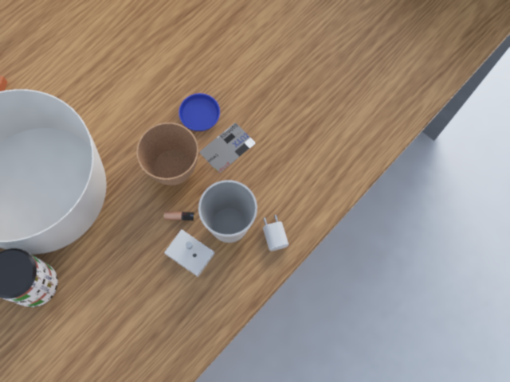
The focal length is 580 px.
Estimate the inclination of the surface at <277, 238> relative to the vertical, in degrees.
89 deg.
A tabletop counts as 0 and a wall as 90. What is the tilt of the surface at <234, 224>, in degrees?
0 deg.
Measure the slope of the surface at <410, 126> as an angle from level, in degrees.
0 deg.
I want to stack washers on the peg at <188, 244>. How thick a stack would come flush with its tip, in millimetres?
13 millimeters.
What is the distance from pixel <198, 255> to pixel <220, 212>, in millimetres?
84 millimeters.
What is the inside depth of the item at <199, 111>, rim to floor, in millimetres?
9 millimeters.
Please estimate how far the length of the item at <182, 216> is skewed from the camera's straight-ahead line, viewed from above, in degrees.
89 deg.
